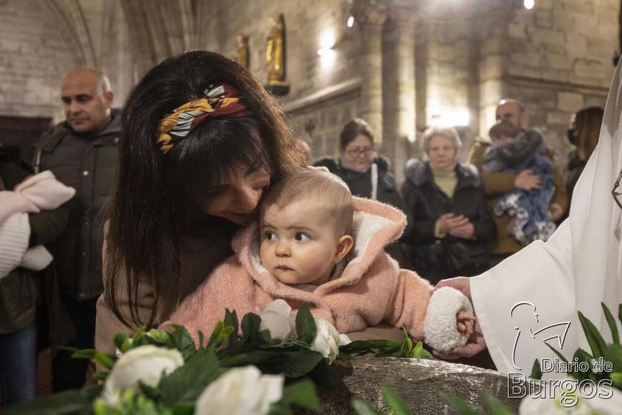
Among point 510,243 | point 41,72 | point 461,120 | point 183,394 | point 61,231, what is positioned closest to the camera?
point 183,394

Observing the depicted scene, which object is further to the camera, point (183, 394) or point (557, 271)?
point (557, 271)

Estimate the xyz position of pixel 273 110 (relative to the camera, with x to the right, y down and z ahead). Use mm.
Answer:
(-93, -244, 1619)

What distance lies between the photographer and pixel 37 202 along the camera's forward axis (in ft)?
10.5

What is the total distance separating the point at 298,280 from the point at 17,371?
2265mm

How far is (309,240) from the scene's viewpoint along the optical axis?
1595 millimetres

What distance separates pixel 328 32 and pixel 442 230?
277 inches

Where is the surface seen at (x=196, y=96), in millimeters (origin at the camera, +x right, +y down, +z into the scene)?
(-267, -259, 1494)

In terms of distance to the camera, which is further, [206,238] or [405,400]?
[206,238]

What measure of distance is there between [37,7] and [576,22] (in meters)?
13.9

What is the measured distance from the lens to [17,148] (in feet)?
11.2

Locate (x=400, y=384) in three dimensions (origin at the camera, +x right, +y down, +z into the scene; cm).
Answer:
(15, 29, 105)

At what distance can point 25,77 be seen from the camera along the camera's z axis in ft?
56.7

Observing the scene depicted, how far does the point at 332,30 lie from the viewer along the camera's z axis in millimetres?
10188

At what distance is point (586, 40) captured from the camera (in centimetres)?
997

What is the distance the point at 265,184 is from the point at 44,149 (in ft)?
8.25

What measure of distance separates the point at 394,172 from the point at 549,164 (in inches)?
164

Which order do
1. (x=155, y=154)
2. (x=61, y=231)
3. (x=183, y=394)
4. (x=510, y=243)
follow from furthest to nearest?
(x=510, y=243) > (x=61, y=231) > (x=155, y=154) > (x=183, y=394)

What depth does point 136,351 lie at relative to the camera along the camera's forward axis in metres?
0.65

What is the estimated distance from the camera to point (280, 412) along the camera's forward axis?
636 mm

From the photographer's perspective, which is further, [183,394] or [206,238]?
[206,238]

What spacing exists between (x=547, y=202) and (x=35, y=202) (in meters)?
3.18

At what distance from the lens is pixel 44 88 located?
17.5 meters
